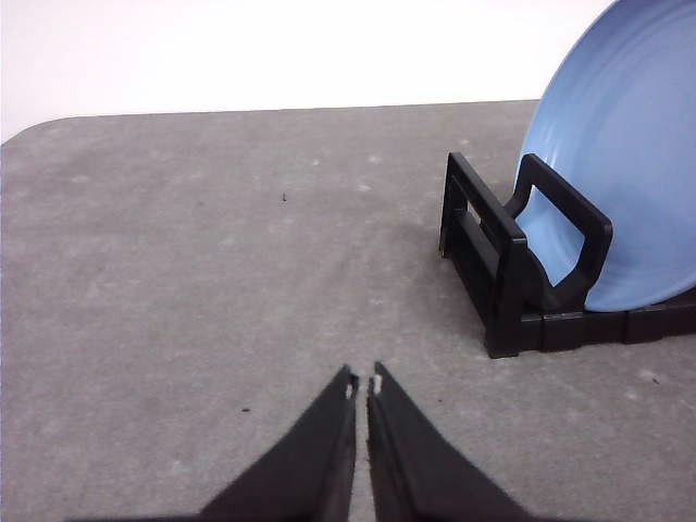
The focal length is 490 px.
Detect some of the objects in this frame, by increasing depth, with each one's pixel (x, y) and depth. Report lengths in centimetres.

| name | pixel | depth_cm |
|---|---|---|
| black dish rack | [509, 288] | 26.2 |
| light blue plate | [617, 119] | 32.6 |

